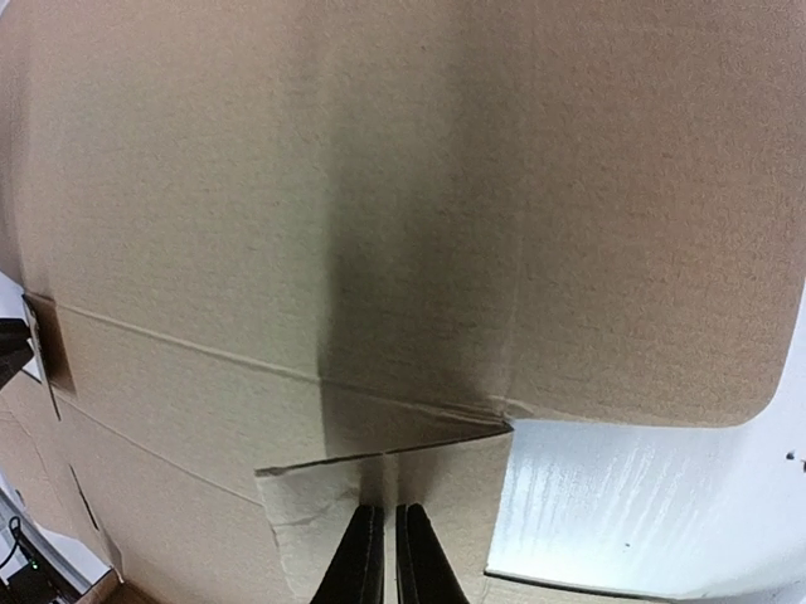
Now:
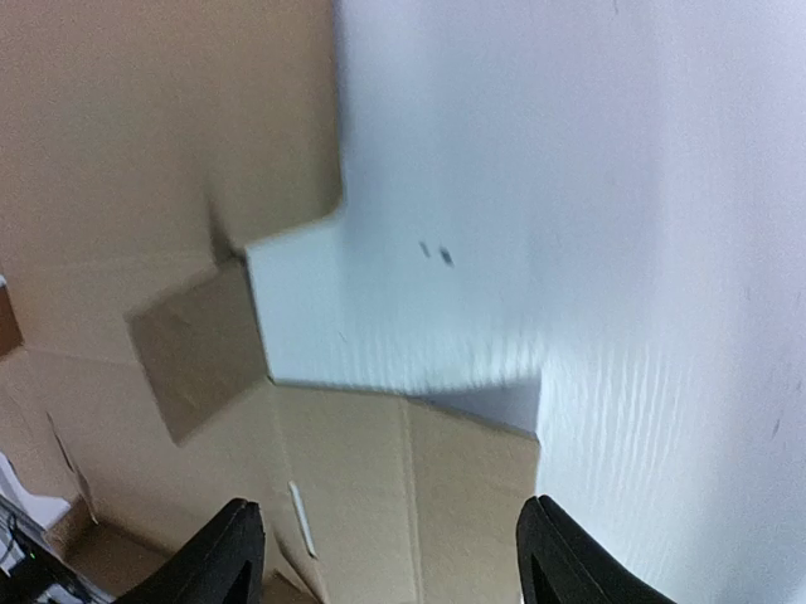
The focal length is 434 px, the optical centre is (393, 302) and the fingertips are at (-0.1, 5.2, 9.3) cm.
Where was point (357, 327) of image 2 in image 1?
[653, 540]
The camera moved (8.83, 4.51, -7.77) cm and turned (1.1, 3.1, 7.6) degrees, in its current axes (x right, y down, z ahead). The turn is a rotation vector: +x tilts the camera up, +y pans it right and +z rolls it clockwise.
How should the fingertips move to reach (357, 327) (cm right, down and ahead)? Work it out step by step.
Match in image 1: (653, 540)
Lens distortion: too large to triangulate
Estimated depth: about 17.2 cm
Right of the camera = (x - centre x) * depth / focal length = (357 - 393) * 17.2 / 434 = -1.4 cm
Down from the camera = (y - centre y) * depth / focal length = (327 - 302) * 17.2 / 434 = 1.0 cm
Offset = (right, down, depth) - fingertips = (-1.4, 1.0, 17.2) - (-0.1, 5.2, 9.3) = (-1.3, -4.2, 7.9) cm
Would closing now pinch that exact spot? no
